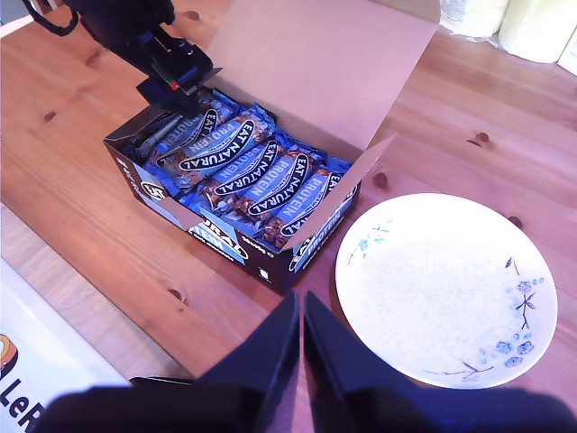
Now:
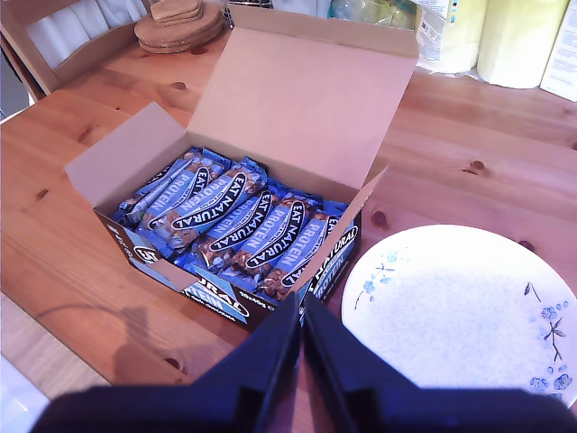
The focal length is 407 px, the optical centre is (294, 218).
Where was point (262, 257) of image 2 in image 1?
[264, 205]
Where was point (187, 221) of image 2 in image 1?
[195, 163]
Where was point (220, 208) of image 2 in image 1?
[227, 154]
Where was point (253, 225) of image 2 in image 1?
[258, 173]
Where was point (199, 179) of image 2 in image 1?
[208, 122]
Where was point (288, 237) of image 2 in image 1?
[291, 189]
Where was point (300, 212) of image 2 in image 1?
[304, 165]
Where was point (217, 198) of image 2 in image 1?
[225, 144]
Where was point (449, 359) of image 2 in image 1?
[426, 317]
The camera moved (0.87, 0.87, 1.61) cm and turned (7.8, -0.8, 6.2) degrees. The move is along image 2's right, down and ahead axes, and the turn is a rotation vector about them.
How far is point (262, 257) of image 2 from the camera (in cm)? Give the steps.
In image 1: (264, 205)
Lens distortion: small
With the camera's turn undone = (264, 205) rotated by (-7.8, 0.8, -6.2) degrees = (271, 263)
Shift in x = 271 - 262 = 9 px, too small to triangulate
Depth by eye ≈ 38.4 cm
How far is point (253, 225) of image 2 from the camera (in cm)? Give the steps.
In image 1: (258, 173)
Lens distortion: small
With the camera's turn undone = (258, 173) rotated by (-7.8, 0.8, -6.2) degrees = (262, 232)
Shift in x = 262 - 253 = 9 px, too small to triangulate
Depth by eye ≈ 41.4 cm
